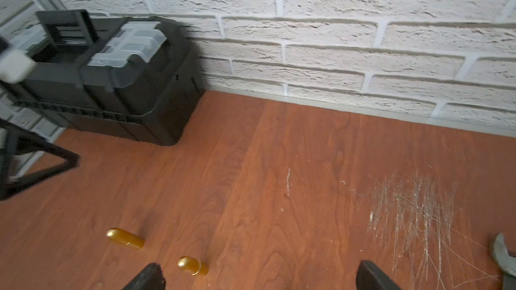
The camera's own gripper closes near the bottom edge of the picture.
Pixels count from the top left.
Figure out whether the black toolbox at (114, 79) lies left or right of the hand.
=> left
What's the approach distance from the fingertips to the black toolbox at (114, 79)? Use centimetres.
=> 31.0
